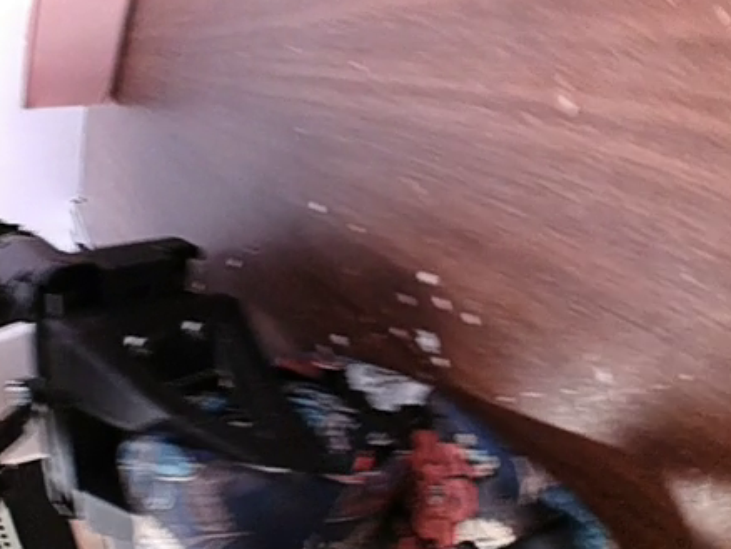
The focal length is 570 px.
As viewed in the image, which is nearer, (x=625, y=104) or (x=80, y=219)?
(x=625, y=104)

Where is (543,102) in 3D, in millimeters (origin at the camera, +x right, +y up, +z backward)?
(35, 34, -104)

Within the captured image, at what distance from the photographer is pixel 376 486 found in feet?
0.408

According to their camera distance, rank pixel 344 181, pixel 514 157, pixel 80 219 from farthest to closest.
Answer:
pixel 80 219 > pixel 344 181 > pixel 514 157

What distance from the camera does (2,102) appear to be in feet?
1.982

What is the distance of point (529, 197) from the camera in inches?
4.29

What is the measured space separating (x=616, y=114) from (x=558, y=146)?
0.014 metres

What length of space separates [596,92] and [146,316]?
13.9 cm

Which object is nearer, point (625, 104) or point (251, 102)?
point (625, 104)

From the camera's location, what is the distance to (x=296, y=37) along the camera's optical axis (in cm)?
18.1

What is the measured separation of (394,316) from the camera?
148 mm

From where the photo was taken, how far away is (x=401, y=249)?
14.3cm

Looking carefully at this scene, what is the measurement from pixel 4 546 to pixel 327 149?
3.053 ft

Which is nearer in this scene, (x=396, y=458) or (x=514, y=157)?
(x=514, y=157)

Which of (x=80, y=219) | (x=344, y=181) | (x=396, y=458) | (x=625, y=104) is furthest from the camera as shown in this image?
(x=80, y=219)

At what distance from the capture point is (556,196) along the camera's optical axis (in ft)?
0.340

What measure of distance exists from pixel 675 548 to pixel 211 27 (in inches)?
10.62

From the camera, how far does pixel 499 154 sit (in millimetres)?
115

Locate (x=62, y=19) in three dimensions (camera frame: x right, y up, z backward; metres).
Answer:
(-0.238, 0.198, -0.369)

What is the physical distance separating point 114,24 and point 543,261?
16.95 inches

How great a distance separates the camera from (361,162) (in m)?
0.155

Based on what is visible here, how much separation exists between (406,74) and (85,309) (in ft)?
0.389

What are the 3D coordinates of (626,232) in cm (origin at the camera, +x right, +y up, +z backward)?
(4.6, 0.7, -9.2)
